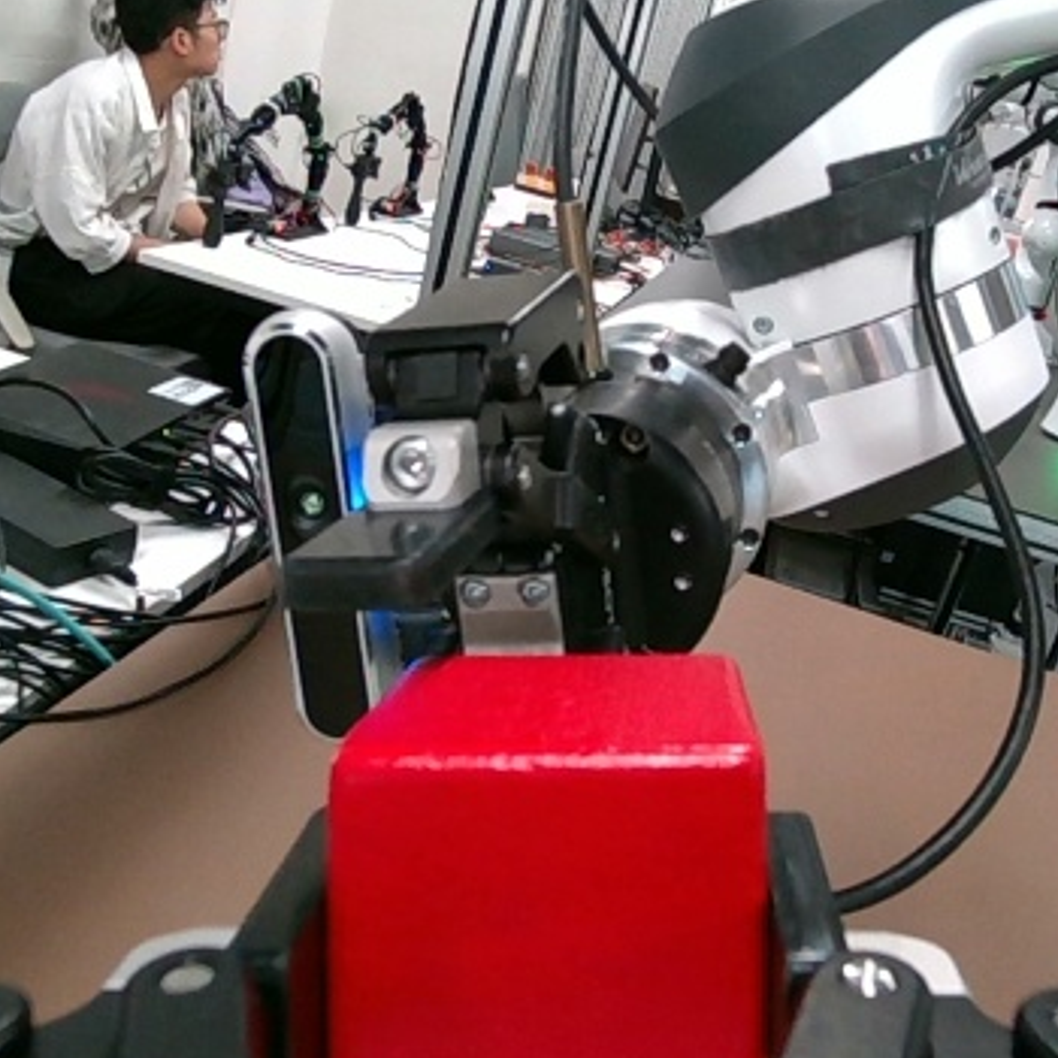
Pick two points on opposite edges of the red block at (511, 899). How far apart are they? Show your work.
Real size ≈ 4.8 cm
Opposite edges: (331, 899), (766, 899)
Size in pixels = 766 - 331 = 435 px
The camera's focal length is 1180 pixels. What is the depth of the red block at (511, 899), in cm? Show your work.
Depth = focal length × real size / size in pixels = 1180 × 4.8 / 435 = 13.0 cm
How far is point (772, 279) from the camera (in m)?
0.356
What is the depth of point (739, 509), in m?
0.318
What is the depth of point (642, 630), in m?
0.300
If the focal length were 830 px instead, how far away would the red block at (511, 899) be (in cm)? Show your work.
Depth = focal length × real size / size in pixels = 830 × 4.8 / 435 = 9.2 cm
